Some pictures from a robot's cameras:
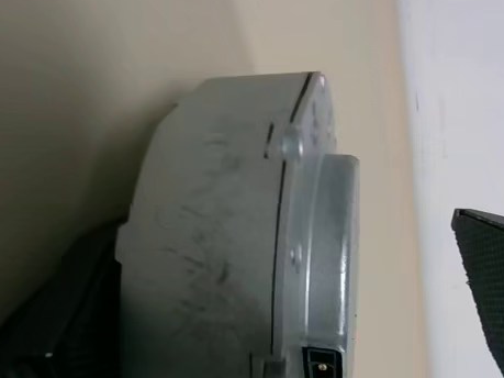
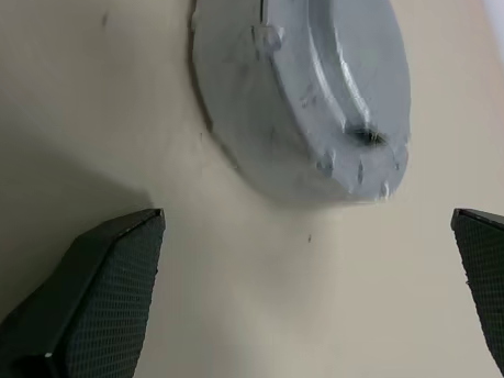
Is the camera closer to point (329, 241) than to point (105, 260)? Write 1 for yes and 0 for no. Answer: 0
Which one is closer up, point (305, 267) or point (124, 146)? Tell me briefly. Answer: Point (124, 146) is nearer.
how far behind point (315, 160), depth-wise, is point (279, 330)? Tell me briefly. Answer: About 2.9 cm.
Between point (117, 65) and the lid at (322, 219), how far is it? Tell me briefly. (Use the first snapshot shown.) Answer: I'd say 5.5 cm.
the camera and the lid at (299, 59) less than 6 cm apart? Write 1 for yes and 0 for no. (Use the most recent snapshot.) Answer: 0
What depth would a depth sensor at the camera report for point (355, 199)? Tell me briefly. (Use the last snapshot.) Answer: Roughly 11.7 cm.
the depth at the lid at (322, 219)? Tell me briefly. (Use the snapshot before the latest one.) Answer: Estimated at 7.6 cm.
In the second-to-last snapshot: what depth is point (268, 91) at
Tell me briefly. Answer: I'd estimate 8.5 cm.
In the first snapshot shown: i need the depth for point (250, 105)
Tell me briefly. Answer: It's about 8.2 cm away.
